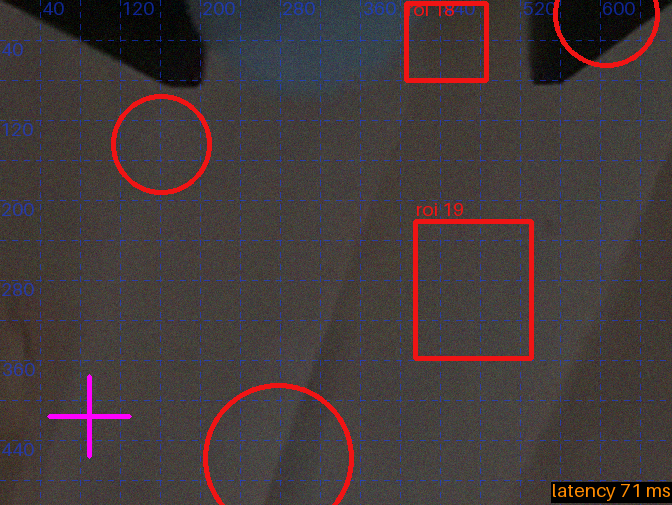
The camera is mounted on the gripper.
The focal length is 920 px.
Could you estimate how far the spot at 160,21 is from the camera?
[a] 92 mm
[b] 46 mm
[a]
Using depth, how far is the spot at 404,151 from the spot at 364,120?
9 mm
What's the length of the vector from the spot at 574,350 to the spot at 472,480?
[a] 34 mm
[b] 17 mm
[a]
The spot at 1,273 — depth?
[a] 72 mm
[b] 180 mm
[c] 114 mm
[b]
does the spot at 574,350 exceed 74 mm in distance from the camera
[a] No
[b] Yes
[b]
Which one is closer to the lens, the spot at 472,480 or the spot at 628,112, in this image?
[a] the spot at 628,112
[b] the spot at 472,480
[a]
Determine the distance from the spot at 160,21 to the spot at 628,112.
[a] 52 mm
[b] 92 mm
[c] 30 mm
[b]
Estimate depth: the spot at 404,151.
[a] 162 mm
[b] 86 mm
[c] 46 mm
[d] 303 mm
[a]
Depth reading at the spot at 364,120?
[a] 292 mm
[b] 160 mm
[b]
